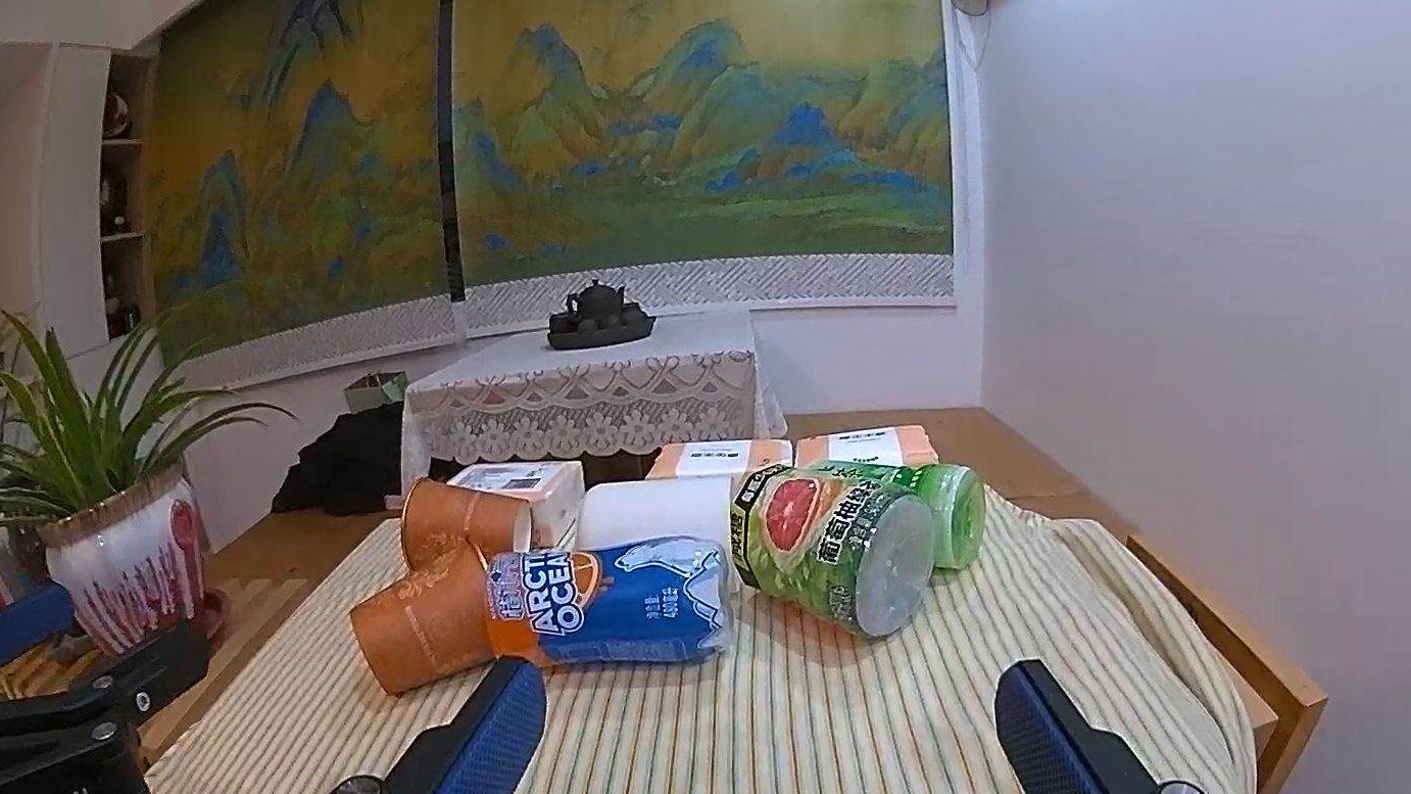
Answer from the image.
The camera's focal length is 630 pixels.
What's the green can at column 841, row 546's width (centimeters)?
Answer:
8 centimeters
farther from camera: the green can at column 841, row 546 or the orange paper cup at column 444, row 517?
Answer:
the orange paper cup
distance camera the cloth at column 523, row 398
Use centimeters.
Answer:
113 centimeters
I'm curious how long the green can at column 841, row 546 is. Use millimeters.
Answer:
119 millimeters
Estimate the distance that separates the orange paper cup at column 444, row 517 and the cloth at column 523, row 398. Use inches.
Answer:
31 inches
